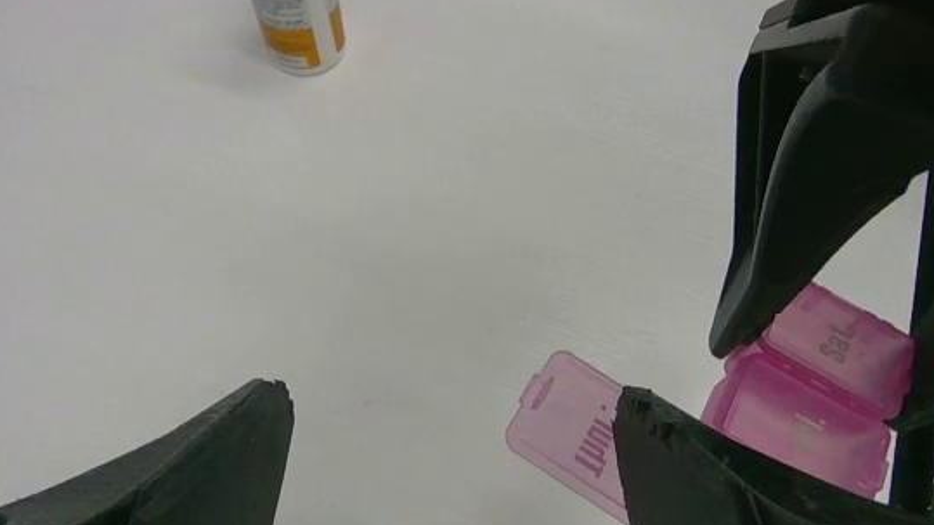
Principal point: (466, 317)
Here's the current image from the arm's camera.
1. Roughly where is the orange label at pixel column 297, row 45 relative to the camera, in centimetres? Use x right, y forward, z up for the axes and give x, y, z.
(-10.1, 40.4, 16.2)
